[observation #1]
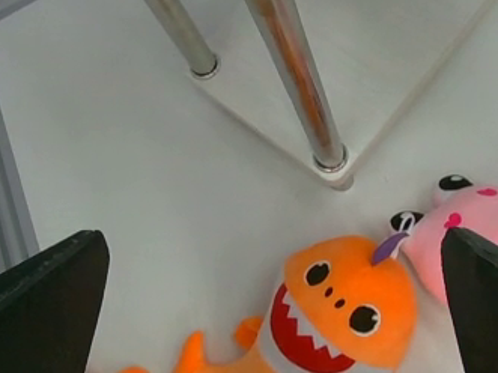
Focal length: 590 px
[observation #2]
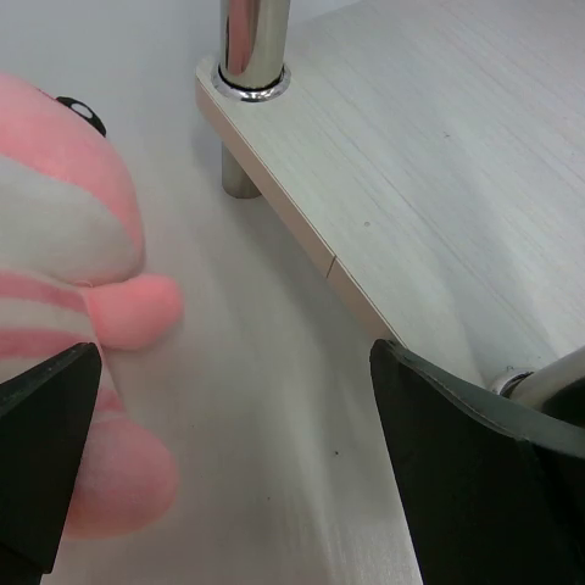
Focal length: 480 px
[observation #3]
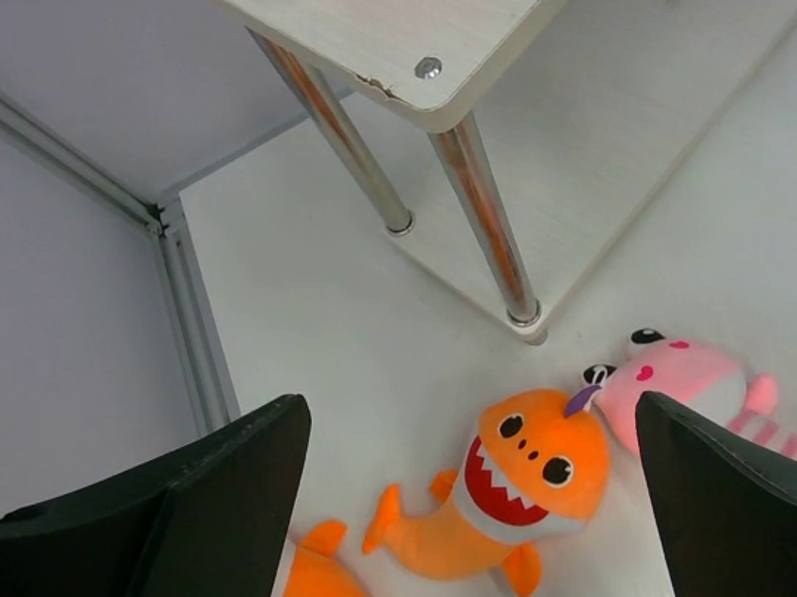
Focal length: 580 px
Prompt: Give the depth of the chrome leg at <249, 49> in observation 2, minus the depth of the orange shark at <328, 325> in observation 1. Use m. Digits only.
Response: -0.261

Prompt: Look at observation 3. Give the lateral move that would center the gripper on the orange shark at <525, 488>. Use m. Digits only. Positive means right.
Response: +0.042

